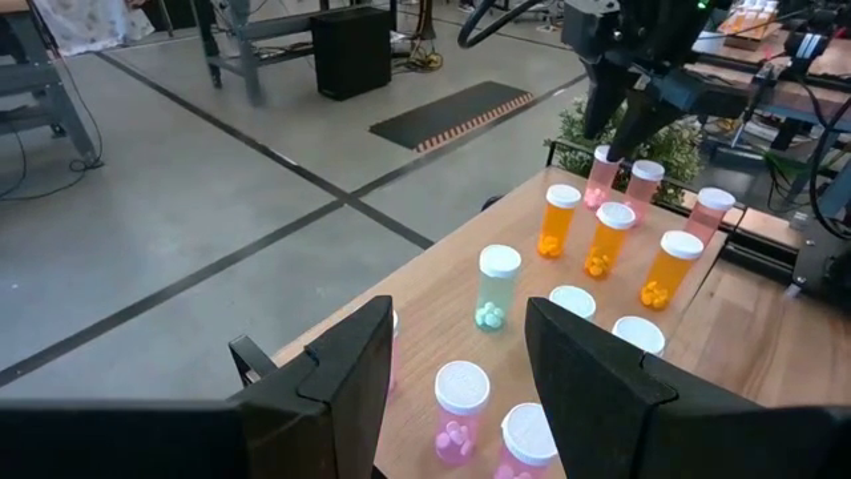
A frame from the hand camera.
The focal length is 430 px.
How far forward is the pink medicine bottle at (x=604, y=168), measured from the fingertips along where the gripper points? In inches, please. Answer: approx. 12.3 in
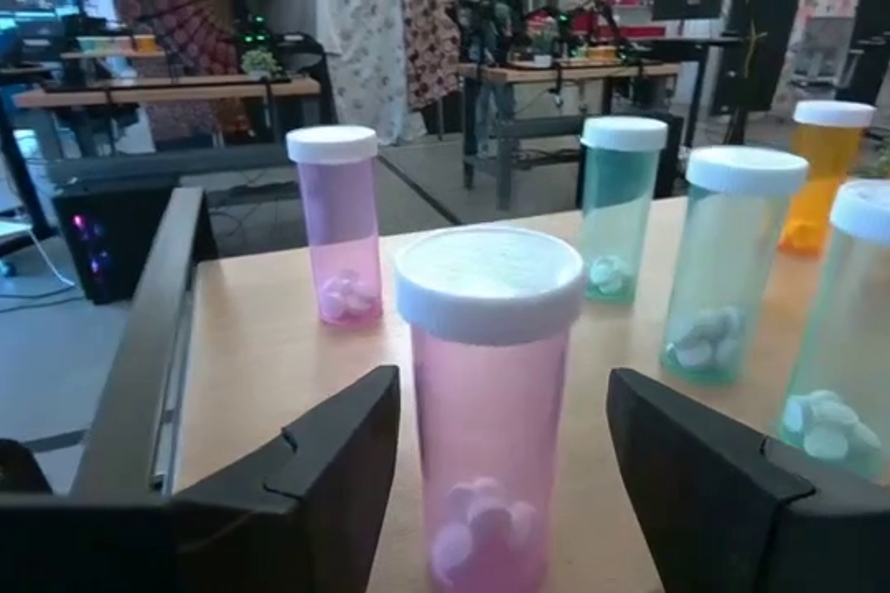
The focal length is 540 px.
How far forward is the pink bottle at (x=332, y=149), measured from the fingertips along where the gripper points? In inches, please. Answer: approx. 2.5 in
